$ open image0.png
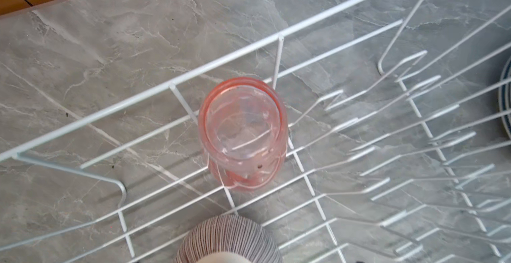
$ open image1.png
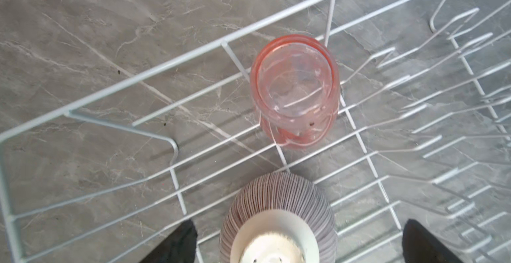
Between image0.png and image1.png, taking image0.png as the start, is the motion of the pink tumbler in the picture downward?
no
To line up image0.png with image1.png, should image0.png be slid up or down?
up
